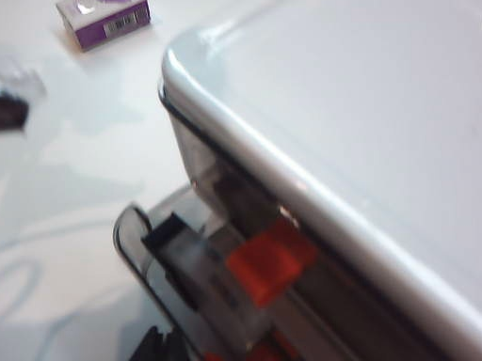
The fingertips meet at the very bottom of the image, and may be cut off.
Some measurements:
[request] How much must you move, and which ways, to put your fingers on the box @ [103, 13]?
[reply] 93 millimeters to the left, 5 millimeters up, 351 millimeters forward
